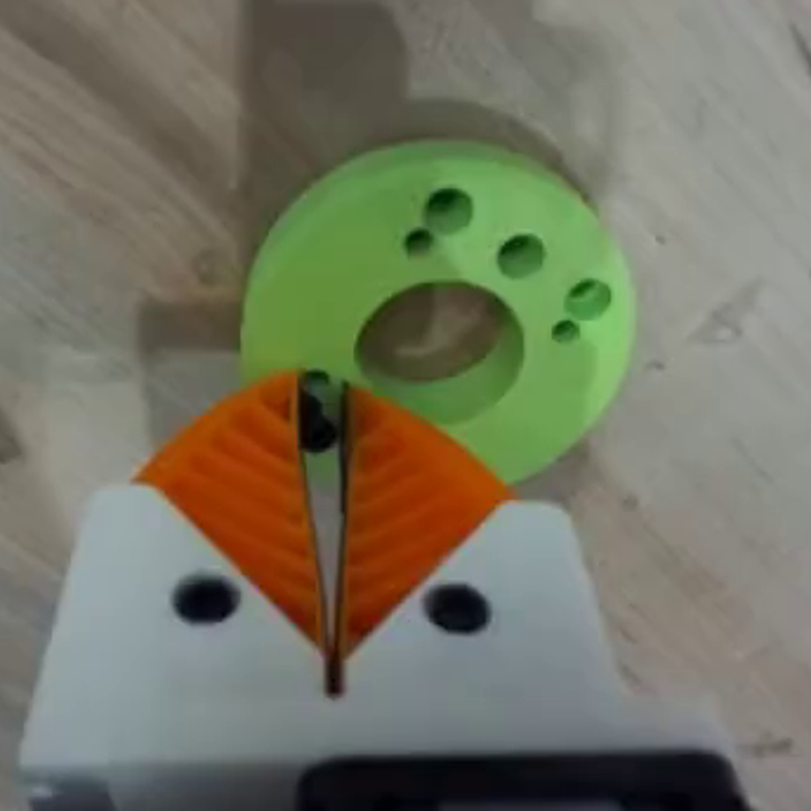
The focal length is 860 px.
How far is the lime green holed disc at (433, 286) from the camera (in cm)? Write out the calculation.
Real size ≈ 8.9 cm
Opposite edges: (277, 225), (626, 362)
Size in the image = √((626 − 277)² + (362 − 225)²) = 375 px
Depth = focal length × real size / size in the image = 860 × 8.9 / 375 = 20.4 cm
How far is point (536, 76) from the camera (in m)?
0.180
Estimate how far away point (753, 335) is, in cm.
21.4
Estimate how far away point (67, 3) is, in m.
0.171
